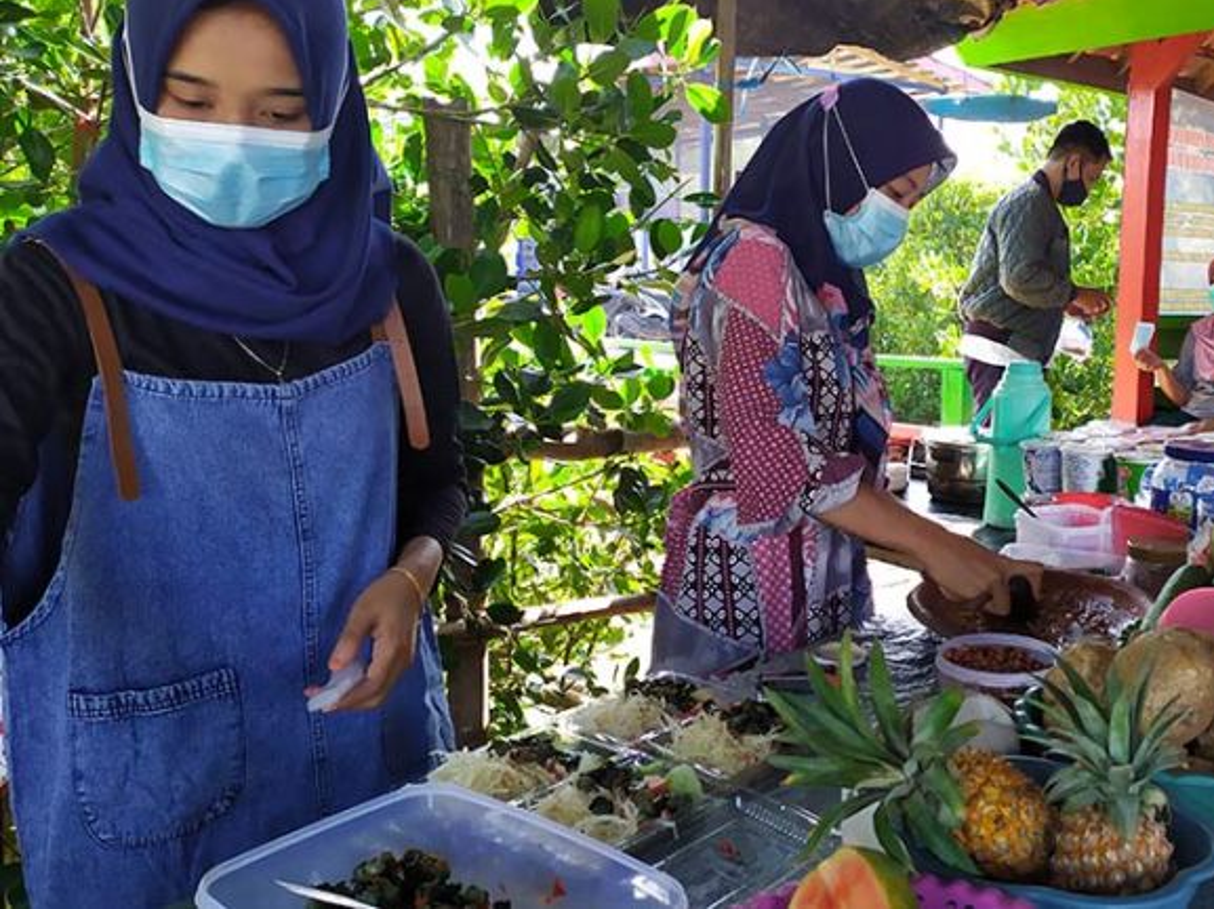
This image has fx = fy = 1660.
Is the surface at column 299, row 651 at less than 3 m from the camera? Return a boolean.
True

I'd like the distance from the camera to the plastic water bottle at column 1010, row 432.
2.93 m

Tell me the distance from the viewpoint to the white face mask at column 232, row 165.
1.50 m

